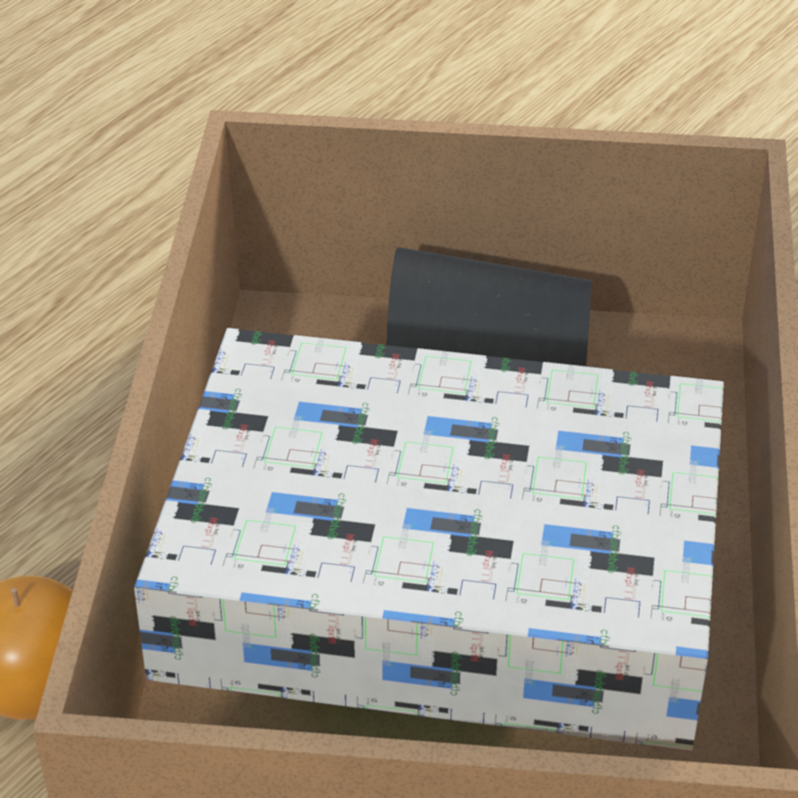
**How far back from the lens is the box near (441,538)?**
30.4 inches.

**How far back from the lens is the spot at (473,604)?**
29.3 inches.

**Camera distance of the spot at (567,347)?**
38.7 inches.

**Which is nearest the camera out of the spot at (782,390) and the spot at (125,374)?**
The spot at (782,390).

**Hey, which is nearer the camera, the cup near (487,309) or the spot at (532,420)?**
The spot at (532,420).

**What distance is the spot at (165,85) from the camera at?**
48.8 inches.

